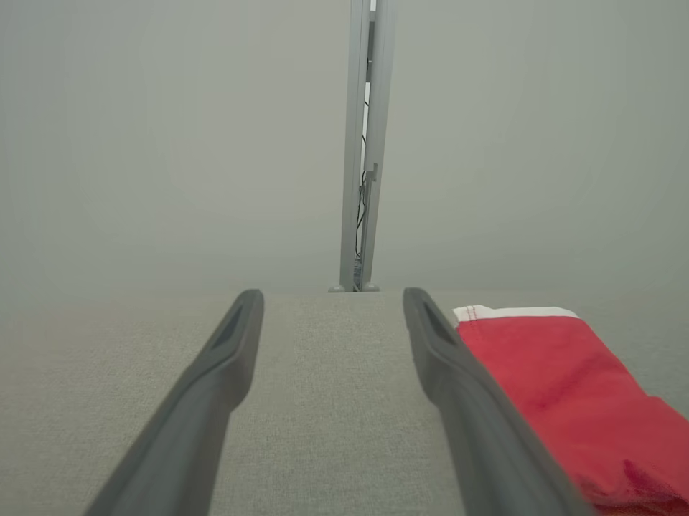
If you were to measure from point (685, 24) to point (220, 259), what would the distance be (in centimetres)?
97.0

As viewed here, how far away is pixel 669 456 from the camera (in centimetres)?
18.8

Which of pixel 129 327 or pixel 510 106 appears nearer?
pixel 129 327

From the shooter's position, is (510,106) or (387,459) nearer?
(387,459)

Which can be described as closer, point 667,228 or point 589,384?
point 589,384

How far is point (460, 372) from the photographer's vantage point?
71 mm

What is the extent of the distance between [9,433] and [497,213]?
2.573 feet

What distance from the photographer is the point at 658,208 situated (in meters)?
0.76

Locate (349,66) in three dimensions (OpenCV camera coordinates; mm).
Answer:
(8, -327, 606)

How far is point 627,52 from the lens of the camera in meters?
0.64

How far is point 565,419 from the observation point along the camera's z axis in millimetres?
223

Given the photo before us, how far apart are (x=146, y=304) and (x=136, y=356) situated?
0.12 m

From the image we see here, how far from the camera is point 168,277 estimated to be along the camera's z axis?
28.10 inches

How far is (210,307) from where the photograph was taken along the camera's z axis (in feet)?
1.37

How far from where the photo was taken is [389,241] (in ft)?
2.45

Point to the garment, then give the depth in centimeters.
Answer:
[569,388], 24.6 centimeters

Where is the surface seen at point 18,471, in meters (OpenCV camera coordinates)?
(-0.208, 0.137, 0.206)

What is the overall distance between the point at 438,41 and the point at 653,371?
573 millimetres
